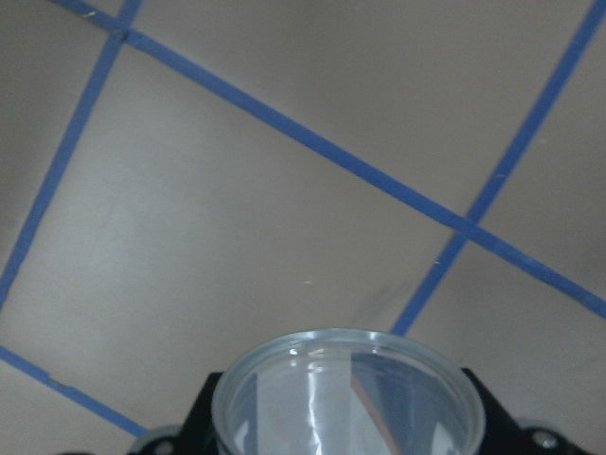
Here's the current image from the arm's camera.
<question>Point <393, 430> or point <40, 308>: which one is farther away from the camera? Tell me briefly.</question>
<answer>It would be point <40, 308>.</answer>
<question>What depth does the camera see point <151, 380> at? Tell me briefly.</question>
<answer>Roughly 30.4 centimeters.</answer>
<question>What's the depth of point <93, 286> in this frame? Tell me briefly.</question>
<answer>It's about 29.6 centimeters away.</answer>
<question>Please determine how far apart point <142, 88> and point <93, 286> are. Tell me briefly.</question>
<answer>Just about 13.5 centimeters.</answer>
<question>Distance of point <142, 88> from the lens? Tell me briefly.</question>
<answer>Looks like 27.2 centimeters.</answer>
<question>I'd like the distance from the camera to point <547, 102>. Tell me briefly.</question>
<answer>25.7 centimeters or so.</answer>
